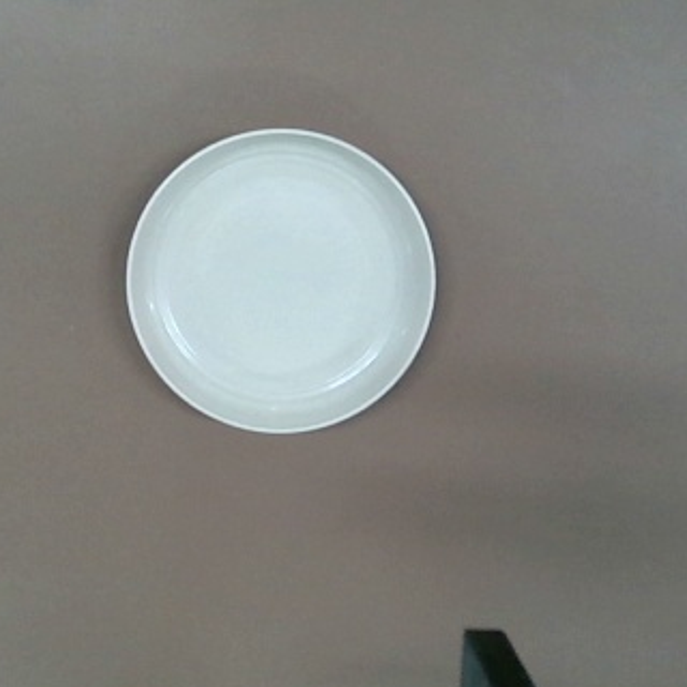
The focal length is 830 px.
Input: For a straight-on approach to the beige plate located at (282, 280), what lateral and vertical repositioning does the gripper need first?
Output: Right 0.016 meters, up 0.057 meters.
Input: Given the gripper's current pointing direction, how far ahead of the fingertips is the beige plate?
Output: ~0.399 meters.
